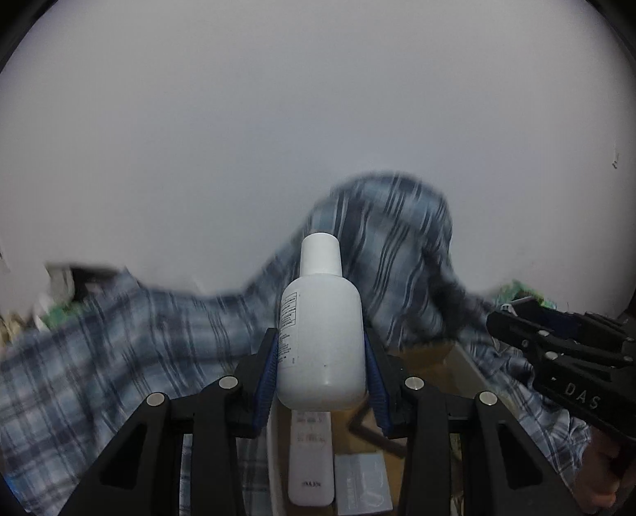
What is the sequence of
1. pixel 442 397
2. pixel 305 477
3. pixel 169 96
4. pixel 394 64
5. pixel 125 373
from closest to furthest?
pixel 442 397
pixel 305 477
pixel 125 373
pixel 169 96
pixel 394 64

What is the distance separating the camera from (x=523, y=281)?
490 mm

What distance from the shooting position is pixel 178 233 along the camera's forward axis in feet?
1.112

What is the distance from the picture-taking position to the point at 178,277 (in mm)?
364

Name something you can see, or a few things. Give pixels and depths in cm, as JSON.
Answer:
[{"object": "white remote control", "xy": [312, 460], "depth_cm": 17.2}, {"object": "small grey packet", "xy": [363, 482], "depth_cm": 14.6}, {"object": "white bottle", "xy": [321, 333], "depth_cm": 9.4}]

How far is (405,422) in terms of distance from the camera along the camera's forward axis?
0.197 feet

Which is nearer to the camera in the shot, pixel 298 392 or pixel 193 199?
pixel 298 392

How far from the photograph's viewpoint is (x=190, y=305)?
283 millimetres

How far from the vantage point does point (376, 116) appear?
31.5 centimetres

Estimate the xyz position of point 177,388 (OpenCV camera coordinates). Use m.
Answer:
(-0.159, 0.144, 0.223)

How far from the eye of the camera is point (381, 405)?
70mm

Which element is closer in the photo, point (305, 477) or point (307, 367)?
point (307, 367)

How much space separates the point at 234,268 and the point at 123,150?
10.44 inches

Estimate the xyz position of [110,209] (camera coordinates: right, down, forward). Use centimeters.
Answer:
(-33.3, -8.3, 29.8)

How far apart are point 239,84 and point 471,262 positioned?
0.506 m

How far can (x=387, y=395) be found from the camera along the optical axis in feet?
0.228

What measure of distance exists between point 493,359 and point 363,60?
0.460m

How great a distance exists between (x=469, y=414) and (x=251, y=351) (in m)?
0.240
